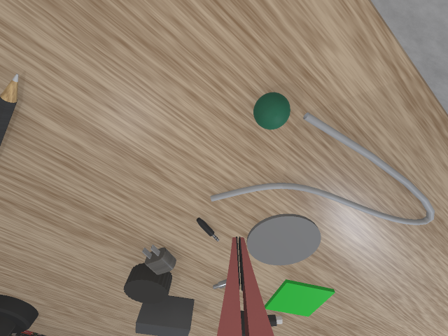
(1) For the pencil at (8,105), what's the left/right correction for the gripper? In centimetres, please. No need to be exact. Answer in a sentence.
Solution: To line the gripper up with the pencil at (8,105), it needs to move 18 cm to the left.
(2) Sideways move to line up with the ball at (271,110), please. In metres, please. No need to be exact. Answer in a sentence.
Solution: To line the gripper up with the ball at (271,110), it needs to move 0.02 m to the right.
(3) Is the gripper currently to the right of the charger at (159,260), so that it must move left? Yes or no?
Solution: Yes.
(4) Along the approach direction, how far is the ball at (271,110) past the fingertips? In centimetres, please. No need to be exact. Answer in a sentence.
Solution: The gripper's remaining advance to be level with the ball at (271,110) is 4 cm.
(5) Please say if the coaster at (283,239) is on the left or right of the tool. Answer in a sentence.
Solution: To bring the tool in line with the coaster at (283,239), nudge it right.
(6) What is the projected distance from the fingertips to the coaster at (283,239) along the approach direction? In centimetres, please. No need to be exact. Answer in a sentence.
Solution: Along where the gripper points, the separation between its tips and the coaster at (283,239) is 7 cm.
